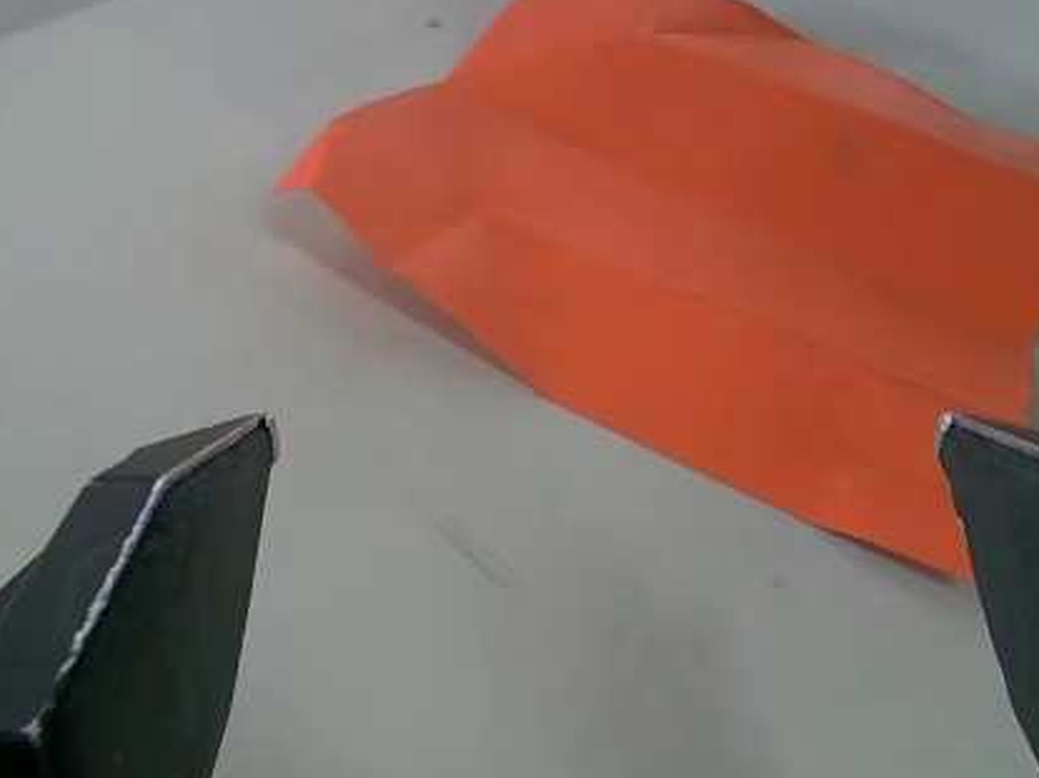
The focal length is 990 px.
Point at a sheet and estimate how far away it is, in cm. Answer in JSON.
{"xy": [707, 276], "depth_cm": 20.3}
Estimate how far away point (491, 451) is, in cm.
17.7
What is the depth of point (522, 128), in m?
0.230
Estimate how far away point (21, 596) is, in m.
0.065
